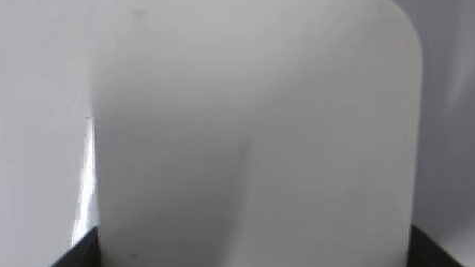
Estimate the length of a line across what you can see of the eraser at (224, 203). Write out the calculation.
True size ≈ 5.8 cm
Opposite edges: (99, 203), (411, 203)
Apparent size = 411 - 99 = 312 px
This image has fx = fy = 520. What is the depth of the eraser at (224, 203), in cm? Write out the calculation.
Depth = focal length · true size / apparent size = 520 · 5.8 / 312 = 9.7 cm
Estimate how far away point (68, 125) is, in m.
0.153
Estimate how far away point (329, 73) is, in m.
0.091
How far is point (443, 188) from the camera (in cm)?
12.6
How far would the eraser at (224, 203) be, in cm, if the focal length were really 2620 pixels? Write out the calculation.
Depth = focal length · true size / apparent size = 2620 · 5.8 / 312 = 48.7 cm
